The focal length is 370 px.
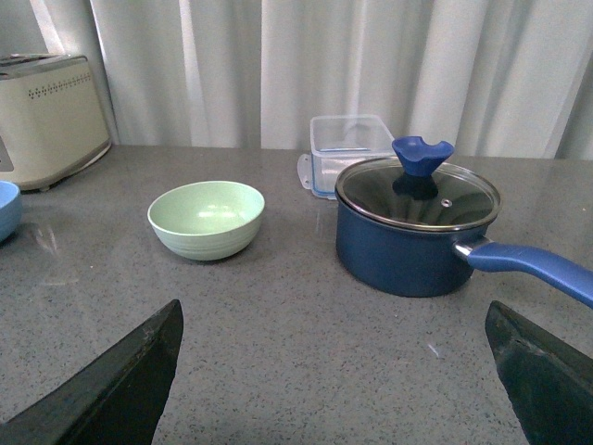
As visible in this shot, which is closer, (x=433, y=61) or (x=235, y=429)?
(x=235, y=429)

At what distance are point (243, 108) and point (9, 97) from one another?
0.388 metres

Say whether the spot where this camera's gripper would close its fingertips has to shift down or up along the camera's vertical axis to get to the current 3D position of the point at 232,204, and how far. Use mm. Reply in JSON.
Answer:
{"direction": "up", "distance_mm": 53}

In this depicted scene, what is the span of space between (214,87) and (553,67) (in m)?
0.625

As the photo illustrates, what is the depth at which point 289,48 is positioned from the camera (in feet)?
2.198

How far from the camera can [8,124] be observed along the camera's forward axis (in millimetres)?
529

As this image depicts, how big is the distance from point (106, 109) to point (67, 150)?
0.545 feet

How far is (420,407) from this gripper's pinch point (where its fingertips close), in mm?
229

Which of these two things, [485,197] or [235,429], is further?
[485,197]

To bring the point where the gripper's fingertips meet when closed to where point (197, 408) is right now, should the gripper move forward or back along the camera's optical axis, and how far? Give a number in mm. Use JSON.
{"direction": "forward", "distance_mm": 179}

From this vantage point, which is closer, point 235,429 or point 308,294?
point 235,429

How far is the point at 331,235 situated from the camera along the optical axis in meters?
0.483

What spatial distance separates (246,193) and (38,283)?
255mm

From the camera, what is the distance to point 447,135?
28.55 inches

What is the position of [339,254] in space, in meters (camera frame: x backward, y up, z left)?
(-0.432, -0.032, -0.050)

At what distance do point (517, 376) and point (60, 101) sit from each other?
731mm

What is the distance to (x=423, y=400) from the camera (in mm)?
284

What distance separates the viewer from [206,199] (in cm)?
49.6

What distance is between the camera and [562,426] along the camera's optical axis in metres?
0.076

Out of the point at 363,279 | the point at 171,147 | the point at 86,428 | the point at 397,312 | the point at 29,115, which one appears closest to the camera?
the point at 86,428

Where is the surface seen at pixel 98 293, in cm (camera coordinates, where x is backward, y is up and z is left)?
(-38.8, -7.0, 21.0)

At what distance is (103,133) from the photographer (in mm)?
743

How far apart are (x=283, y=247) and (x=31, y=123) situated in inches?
17.04

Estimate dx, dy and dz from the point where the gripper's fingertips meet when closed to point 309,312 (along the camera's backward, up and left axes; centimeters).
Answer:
(-26.4, -6.2, -0.4)

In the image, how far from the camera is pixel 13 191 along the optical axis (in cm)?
47.7

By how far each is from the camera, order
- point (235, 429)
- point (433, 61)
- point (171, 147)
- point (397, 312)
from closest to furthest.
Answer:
point (235, 429) < point (397, 312) < point (433, 61) < point (171, 147)

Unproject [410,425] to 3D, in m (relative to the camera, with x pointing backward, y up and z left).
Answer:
(-0.267, -0.145, -0.082)
